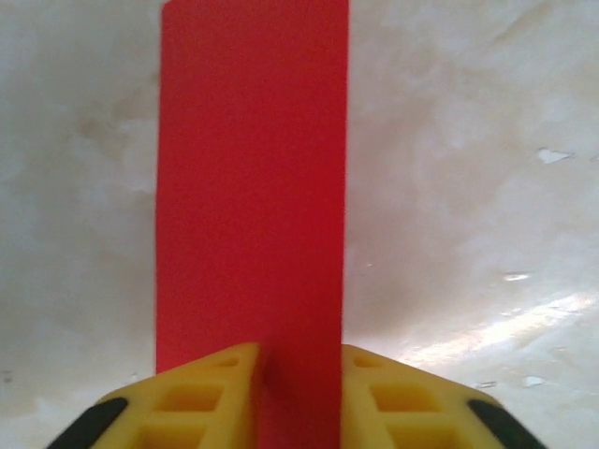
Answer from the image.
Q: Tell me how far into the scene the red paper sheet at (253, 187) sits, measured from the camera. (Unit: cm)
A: 10.3cm
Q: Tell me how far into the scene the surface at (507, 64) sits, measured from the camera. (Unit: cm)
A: 12.7cm
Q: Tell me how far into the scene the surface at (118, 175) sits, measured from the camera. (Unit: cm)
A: 14.5cm
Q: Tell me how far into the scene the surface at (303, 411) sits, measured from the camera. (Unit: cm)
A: 8.3cm
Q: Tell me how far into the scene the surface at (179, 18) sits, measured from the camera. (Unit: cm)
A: 13.3cm
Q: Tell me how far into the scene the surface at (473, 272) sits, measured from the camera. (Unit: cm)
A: 13.2cm
